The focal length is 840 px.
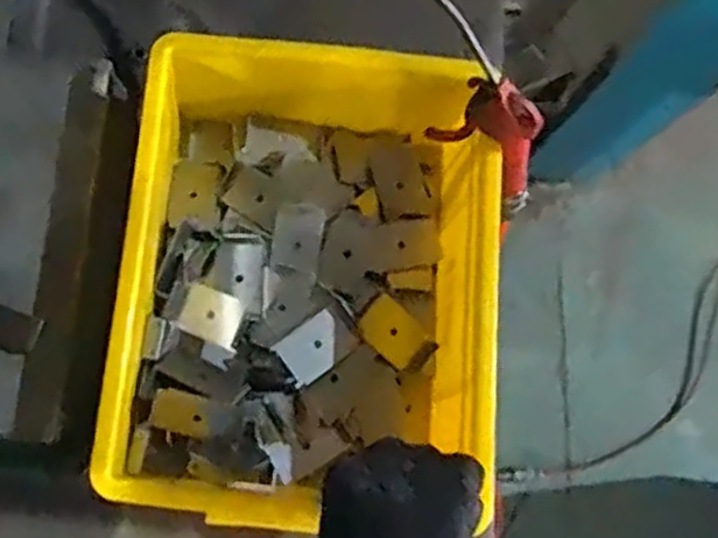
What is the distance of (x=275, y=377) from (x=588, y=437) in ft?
3.043

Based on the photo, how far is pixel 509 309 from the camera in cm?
137.5

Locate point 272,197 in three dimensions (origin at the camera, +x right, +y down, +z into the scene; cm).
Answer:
(-7.2, -5.9, 68.6)

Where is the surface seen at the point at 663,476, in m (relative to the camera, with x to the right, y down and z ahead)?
(0.463, 0.321, 1.396)

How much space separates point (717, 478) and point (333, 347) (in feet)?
3.184

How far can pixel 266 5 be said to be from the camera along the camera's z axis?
31.29 inches

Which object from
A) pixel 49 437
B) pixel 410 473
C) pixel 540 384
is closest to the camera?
pixel 410 473

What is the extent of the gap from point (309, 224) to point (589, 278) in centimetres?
101.9

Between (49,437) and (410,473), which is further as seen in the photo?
(49,437)

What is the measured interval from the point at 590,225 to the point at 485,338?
3.555 ft

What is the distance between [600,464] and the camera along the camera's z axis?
1.421m

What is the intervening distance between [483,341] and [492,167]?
0.406 feet

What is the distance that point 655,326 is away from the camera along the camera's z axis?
1.486 metres

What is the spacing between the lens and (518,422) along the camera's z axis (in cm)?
137.3

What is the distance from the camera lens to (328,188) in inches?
27.00

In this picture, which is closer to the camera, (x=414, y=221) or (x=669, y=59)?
(x=414, y=221)

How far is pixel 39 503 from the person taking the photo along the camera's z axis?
2.064ft

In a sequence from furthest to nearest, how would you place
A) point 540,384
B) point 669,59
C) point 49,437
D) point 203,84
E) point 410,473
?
point 540,384 → point 669,59 → point 203,84 → point 49,437 → point 410,473

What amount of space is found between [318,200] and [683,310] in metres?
0.984

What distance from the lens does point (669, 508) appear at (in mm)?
1372

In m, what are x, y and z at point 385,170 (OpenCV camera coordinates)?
(0.019, -0.081, 0.696)

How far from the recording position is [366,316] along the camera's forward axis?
66.4cm

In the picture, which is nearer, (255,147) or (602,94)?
(255,147)
